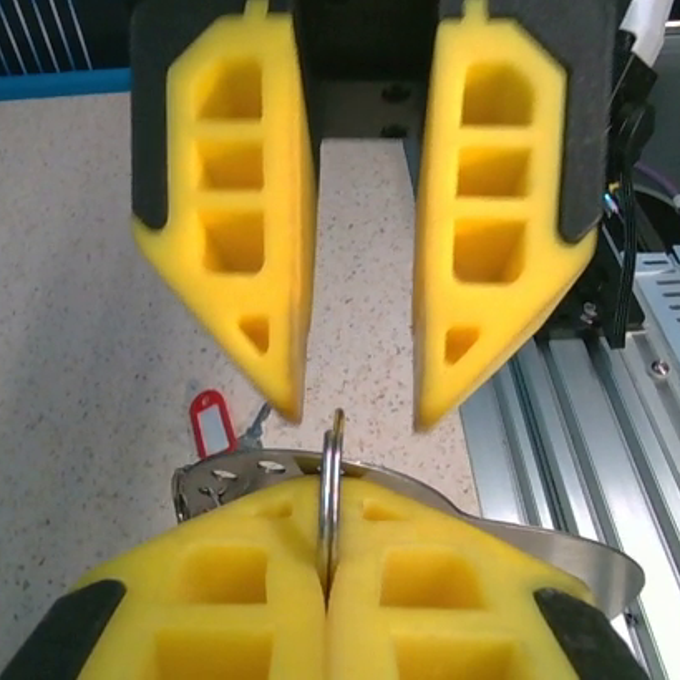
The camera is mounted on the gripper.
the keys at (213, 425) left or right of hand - left
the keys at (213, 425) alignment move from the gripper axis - left 6.7 centimeters; down 17.0 centimeters
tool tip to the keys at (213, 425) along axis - 22.5 centimeters
